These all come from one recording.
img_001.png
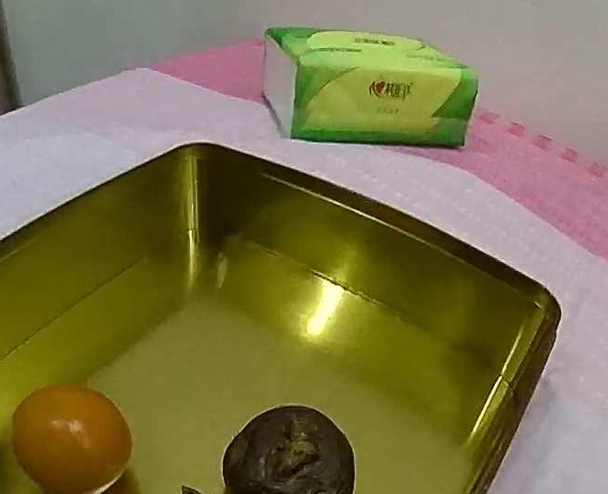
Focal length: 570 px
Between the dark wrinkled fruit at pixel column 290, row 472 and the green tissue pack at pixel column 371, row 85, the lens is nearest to the dark wrinkled fruit.
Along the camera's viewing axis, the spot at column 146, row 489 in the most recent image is 16.1 centimeters out.
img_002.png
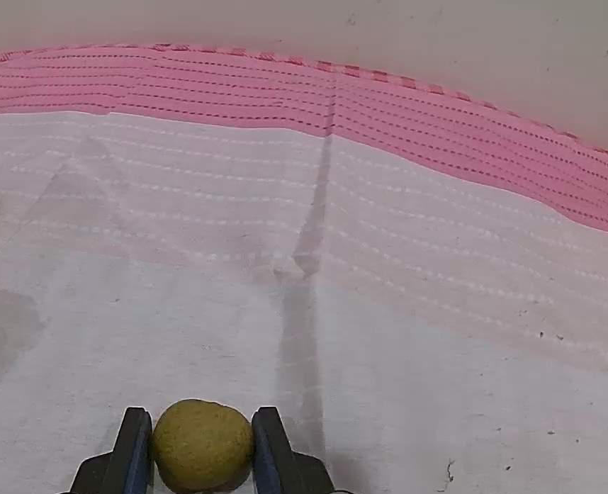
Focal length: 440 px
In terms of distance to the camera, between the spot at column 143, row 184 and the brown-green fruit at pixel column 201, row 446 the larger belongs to the spot at column 143, row 184.
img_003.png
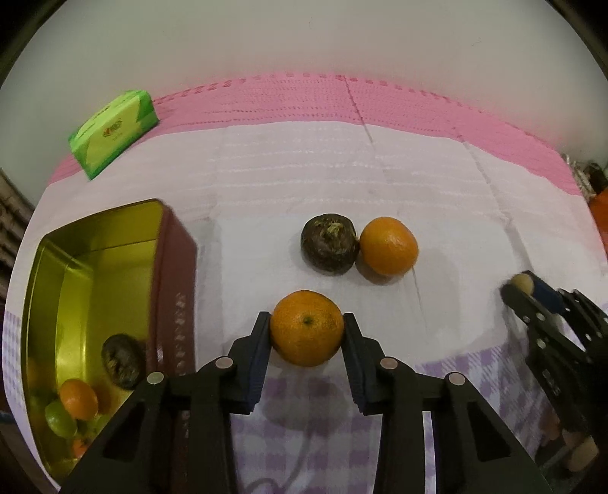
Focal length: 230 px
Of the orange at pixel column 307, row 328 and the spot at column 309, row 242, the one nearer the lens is the orange at pixel column 307, row 328.
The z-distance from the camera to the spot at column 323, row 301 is 11.0 centimeters.
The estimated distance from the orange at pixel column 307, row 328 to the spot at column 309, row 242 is 5.9 centimeters.
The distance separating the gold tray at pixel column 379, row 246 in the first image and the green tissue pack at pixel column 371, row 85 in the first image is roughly 17.5 centimeters.
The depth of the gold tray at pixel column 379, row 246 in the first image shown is 23.2 centimeters.
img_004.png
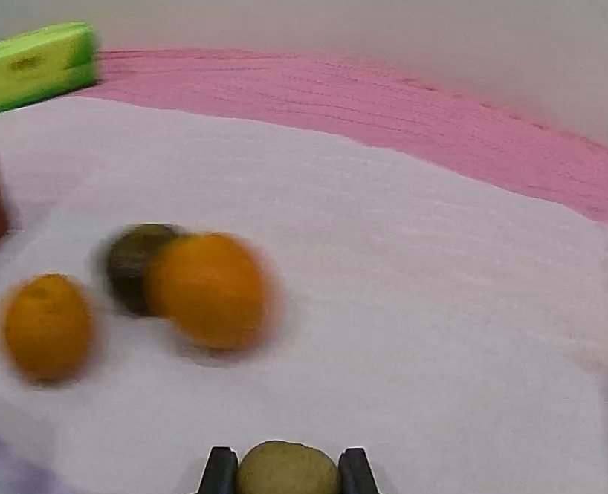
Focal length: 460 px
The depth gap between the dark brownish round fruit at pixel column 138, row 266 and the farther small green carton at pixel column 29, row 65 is 18.8 centimeters.
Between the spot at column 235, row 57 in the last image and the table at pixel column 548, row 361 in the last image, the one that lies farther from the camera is the spot at column 235, row 57 in the last image.
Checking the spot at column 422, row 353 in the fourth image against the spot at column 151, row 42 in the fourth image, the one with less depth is the spot at column 422, row 353 in the fourth image.
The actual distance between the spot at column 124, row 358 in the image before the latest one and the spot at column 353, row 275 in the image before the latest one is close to 16.1 centimeters.
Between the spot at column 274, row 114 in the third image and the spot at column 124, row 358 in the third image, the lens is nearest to the spot at column 124, row 358 in the third image.
